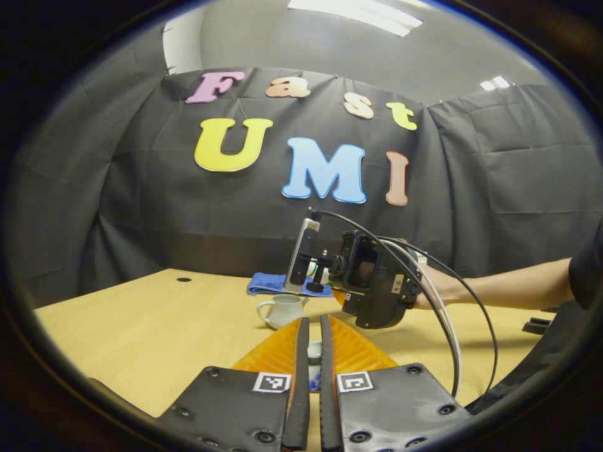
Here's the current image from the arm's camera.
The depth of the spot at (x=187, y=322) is 34.1 cm.
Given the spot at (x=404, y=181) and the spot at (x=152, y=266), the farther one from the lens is the spot at (x=404, y=181).
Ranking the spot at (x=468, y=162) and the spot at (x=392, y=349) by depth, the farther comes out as the spot at (x=468, y=162).
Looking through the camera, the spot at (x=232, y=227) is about 80.2 cm away.
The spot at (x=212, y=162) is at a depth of 81.0 cm.
